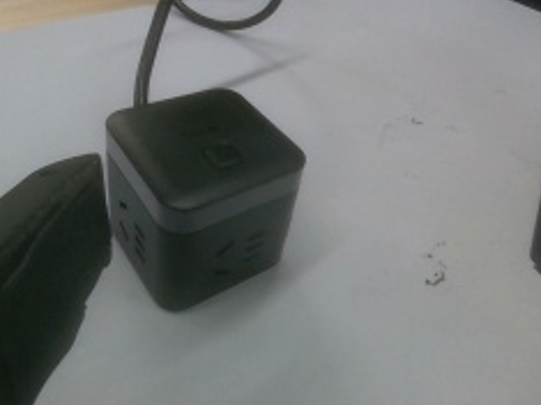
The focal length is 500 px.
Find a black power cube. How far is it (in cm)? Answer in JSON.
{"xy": [206, 164], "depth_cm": 17.4}
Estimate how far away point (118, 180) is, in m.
0.188
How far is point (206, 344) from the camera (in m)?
0.182
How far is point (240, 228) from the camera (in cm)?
18.1
